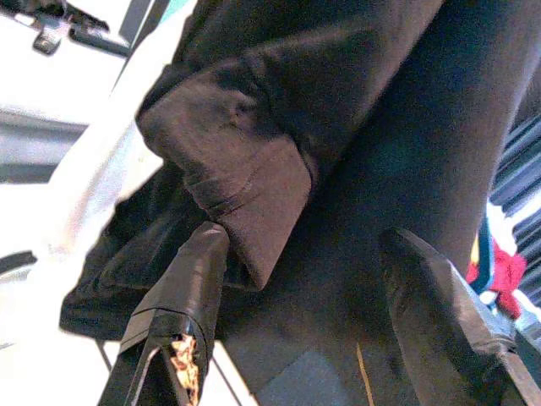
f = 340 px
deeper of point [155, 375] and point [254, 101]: Point [254, 101].
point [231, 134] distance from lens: 122mm.
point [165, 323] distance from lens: 66mm.
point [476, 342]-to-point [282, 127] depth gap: 69mm.
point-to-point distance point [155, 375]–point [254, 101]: 96mm.
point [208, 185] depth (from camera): 115mm.
